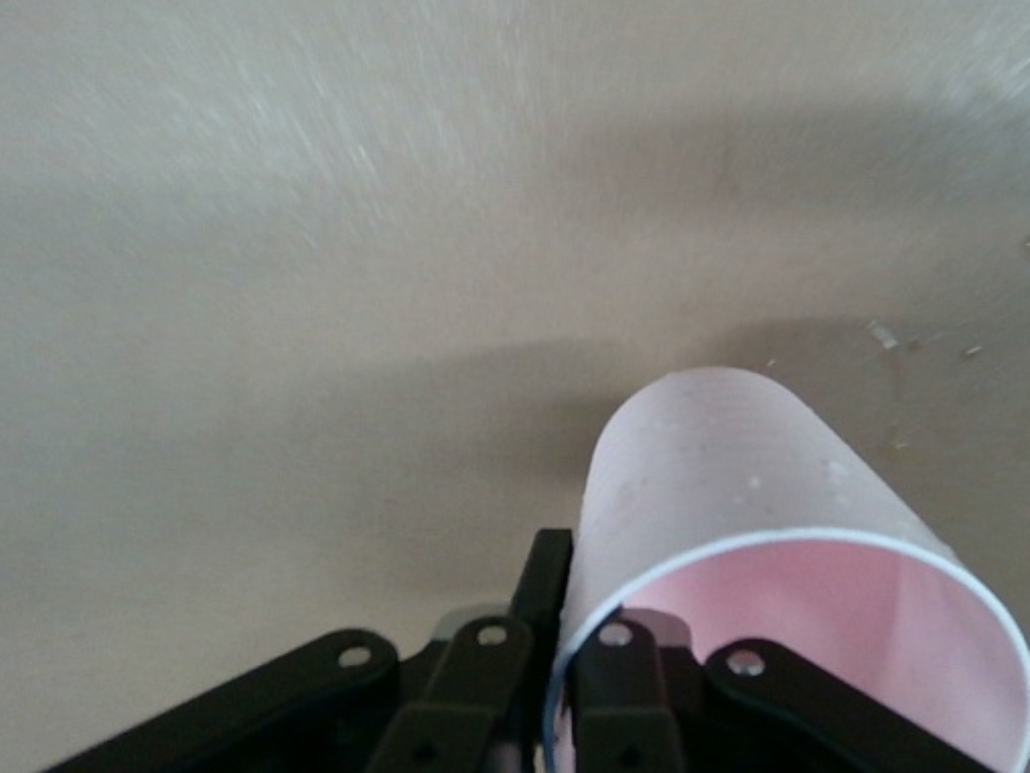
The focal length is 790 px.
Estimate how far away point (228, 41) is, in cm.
22.0
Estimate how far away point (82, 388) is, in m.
0.24
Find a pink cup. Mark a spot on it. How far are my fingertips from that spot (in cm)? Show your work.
Where the fingertips would meet: pixel (575, 606), depth ≈ 16.4 cm
Pink cup: pixel (732, 518), depth ≈ 11.5 cm
Forward = object depth - fingertip depth = 11.5 - 16.4 = -4.9 cm
Right of the fingertips ≈ 2.6 cm
Down from the fingertips ≈ -3.1 cm
Total distance = sqrt(forward^2 + right^2 + down^2) = sqrt((-4.9)^2 + 2.6^2 + (-3.1)^2) = 6.4 cm
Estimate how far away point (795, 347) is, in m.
0.24
